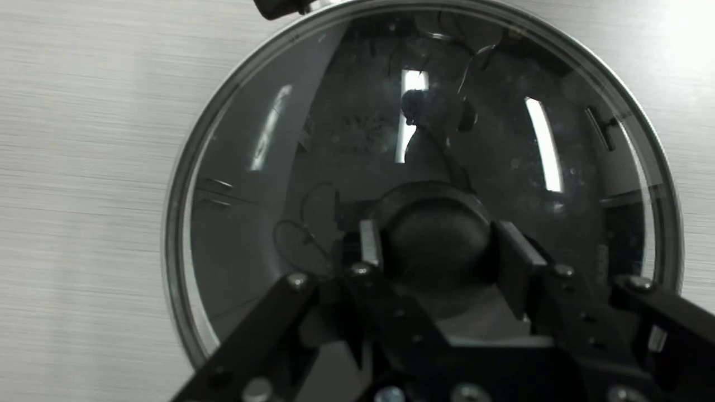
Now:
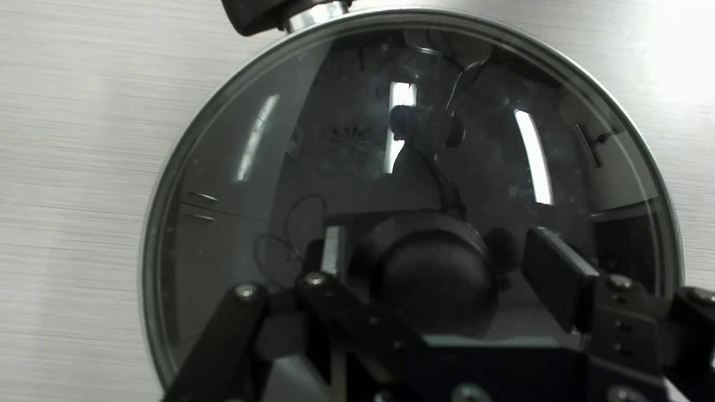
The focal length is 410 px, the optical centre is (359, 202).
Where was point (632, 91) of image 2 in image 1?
[630, 67]
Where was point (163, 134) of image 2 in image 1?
[190, 110]
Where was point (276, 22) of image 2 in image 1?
[297, 5]
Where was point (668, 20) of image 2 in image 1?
out of view
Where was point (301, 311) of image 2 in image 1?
on the gripper
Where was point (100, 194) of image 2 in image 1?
[133, 166]
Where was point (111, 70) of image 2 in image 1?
[140, 50]
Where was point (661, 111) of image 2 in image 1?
[657, 86]
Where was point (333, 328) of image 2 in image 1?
on the gripper
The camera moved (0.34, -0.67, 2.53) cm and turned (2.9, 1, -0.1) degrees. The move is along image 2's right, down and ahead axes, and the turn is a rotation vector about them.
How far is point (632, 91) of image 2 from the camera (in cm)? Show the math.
Same point in image 1: (630, 67)
Lens distortion: small
With the camera's turn undone = (630, 67) rotated by (-2.9, -1, 0.1) degrees = (616, 91)
Shift in x = 616 - 632 = -16 px
Pixels from centre = 616 - 359 = 257 px
Depth = (focal length × move right - pixels from centre × move ahead) / shift = (410 × 0.34 - 257 × 2.53) / (-16) = (139.4 - 650.21) / (-16) = -510.81 / (-16) = 31.9 cm
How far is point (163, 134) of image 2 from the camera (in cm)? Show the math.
Same point in image 1: (190, 110)
Lens distortion: small
With the camera's turn undone = (190, 110) rotated by (-2.9, -1, 0.1) degrees = (183, 131)
Shift in x = 183 - 163 = 20 px
Pixels from centre = 183 - 359 = -176 px
Depth = (focal length × move right - pixels from centre × move ahead) / shift = (410 × 0.34 - (-176) × 2.53) / 20 = (139.4 - (-445.28)) / 20 = 584.68 / 20 = 29.2 cm
